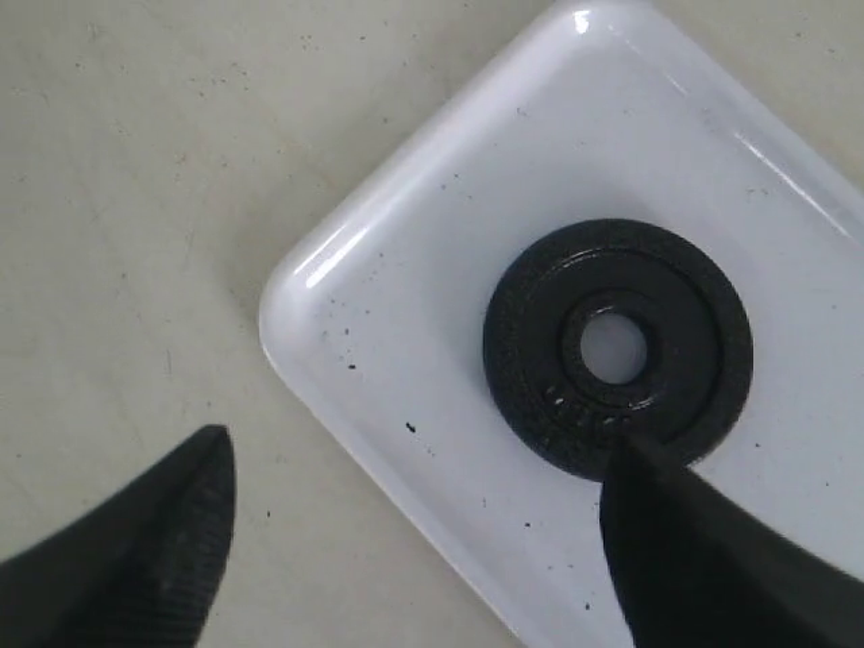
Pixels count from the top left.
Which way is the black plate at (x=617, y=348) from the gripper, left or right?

From what I can see, right.

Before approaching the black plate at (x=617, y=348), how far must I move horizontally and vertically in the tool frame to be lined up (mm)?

Go 70 millimeters to the right and 31 millimeters down.

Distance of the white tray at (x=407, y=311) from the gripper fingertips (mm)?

Estimated at 130 millimeters.

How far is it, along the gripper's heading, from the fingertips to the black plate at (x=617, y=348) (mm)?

118 millimeters from the fingertips.

